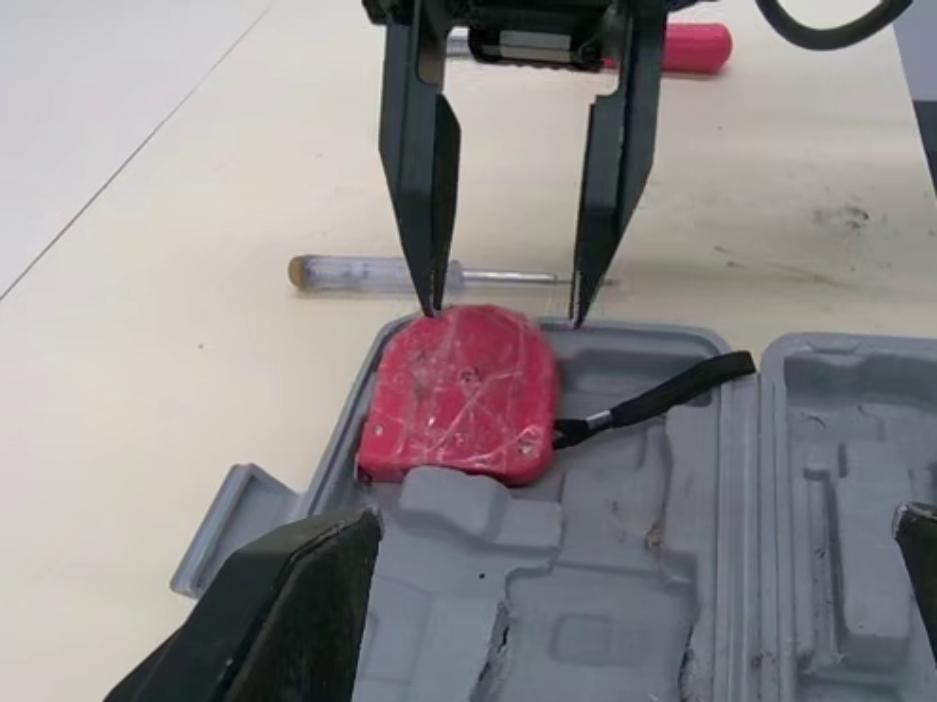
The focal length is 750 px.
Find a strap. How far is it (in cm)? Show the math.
Location: (654, 398)
Edge pixels: (553, 441), (752, 357)
Apparent span = sqrt((752 - 553)^2 + (441 - 357)^2) = 216 px
Real span: about 6.6 cm
Distance = focal length * real span / apparent span = 750 * 6.6 / 216 = 22.9 cm
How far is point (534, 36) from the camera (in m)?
0.195
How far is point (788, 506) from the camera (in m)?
0.198
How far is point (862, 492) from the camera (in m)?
0.201
